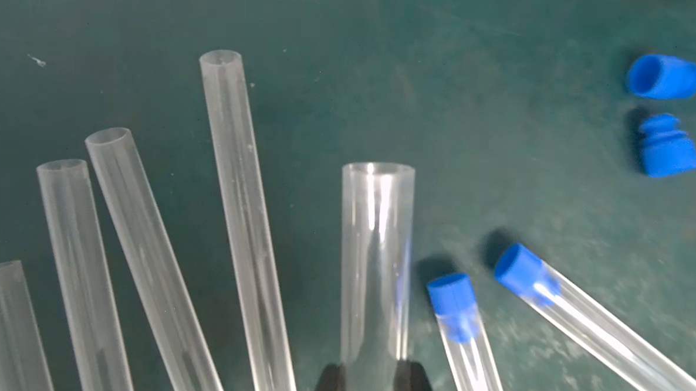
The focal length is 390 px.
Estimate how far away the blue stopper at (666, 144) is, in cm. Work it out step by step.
Real span ≈ 2.1 cm
Edges: (659, 114), (674, 174)
Span in the image = √((674 − 659)² + (174 − 114)²) = 62 px
Depth = focal length × real span / span in the image = 390 × 2.1 / 62 = 13.2 cm
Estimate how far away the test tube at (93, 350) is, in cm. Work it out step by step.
Real span ≈ 1.8 cm
Edges: (75, 354), (123, 344)
Span in the image = √((123 − 75)² + (354 − 344)²) = 49 px
Depth = focal length × real span / span in the image = 390 × 1.8 / 49 = 14.3 cm
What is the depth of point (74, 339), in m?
0.145
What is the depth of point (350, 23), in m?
0.154
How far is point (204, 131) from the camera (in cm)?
15.1
